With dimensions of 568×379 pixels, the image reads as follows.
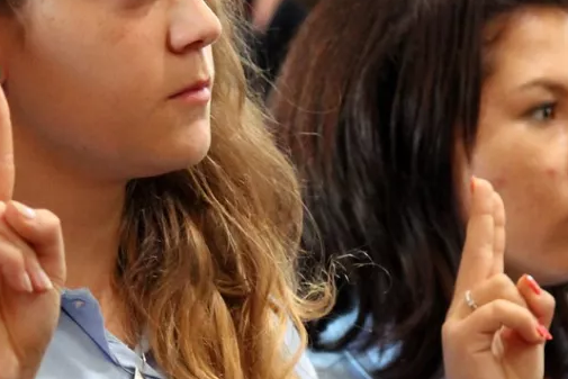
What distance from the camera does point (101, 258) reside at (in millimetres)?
3584

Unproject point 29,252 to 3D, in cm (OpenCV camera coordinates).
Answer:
(-21, 5, 285)

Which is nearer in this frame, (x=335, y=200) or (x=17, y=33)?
(x=17, y=33)

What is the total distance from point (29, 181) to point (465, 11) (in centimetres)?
99

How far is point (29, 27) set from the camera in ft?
11.2

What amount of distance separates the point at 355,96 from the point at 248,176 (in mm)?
529

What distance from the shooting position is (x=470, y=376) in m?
3.73

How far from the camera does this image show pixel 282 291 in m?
3.77

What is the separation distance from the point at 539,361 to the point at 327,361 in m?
0.43

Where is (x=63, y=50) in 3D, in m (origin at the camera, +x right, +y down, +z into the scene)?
(-0.21, -0.13, 3.39)

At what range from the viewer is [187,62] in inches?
136

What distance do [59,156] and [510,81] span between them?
99 centimetres

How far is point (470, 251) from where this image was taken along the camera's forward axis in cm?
379

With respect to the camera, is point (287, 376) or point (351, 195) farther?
point (351, 195)

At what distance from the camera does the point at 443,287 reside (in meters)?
4.26

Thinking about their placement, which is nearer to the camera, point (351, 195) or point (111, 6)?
point (111, 6)

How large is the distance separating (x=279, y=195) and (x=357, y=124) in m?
0.46

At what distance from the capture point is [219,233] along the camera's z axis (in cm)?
379

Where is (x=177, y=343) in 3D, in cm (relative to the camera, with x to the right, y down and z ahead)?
(-11, 15, 353)

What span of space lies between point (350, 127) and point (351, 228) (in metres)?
0.13

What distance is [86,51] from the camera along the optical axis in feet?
11.1
